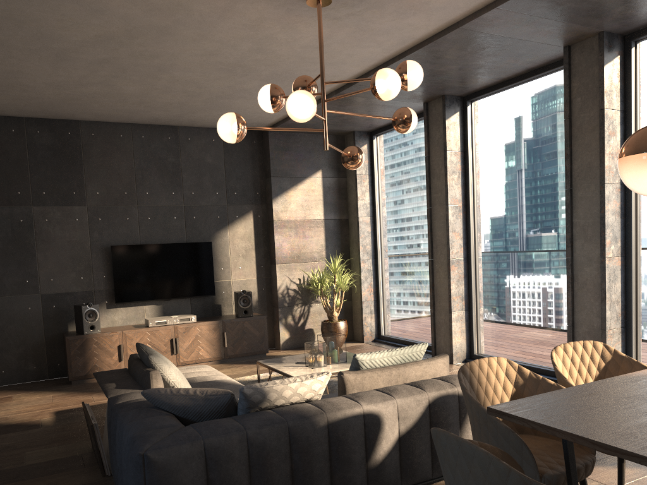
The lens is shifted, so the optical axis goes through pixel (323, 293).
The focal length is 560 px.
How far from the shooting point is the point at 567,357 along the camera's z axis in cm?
292

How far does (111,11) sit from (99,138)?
3262mm

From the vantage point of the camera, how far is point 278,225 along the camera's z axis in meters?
7.70

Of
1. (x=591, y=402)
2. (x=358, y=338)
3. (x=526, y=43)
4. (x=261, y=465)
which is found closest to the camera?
(x=591, y=402)

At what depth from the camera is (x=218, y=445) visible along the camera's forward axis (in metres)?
2.51

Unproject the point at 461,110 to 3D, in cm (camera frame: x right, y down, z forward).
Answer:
(154, -205, 624)

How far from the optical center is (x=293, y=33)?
4295mm

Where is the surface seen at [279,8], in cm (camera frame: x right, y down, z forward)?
(-30, -197, 384)

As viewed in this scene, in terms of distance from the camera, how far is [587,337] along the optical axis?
4.82 metres

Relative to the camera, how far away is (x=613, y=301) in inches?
183

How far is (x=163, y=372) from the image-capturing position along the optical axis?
3622mm

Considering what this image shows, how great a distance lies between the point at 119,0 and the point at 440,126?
147 inches

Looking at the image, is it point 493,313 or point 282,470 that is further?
point 493,313

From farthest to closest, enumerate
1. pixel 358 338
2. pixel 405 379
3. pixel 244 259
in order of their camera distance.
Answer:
pixel 358 338 > pixel 244 259 > pixel 405 379

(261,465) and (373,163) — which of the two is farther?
(373,163)

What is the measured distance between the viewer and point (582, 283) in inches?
190

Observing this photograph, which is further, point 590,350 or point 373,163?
point 373,163

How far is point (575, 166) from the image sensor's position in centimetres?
479

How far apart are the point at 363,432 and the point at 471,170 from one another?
4245 millimetres

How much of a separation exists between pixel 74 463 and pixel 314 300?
4.25 meters

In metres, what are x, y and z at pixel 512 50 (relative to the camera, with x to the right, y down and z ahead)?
(1.63, -2.09, 4.80)

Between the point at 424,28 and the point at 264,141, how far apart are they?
3.73 m

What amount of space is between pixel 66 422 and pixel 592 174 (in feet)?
16.3
